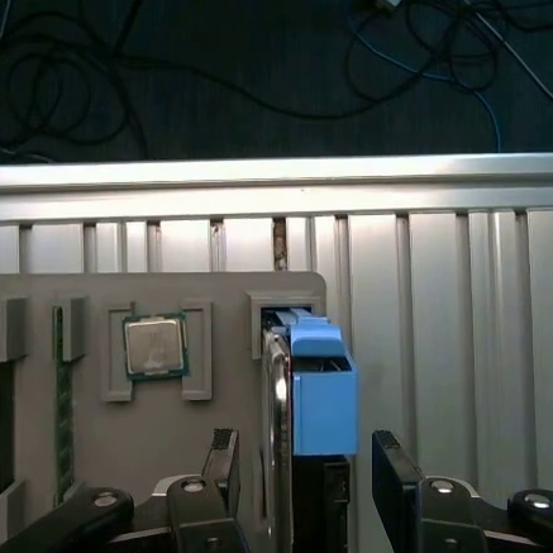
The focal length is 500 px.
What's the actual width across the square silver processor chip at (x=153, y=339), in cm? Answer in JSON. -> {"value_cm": 3.3}
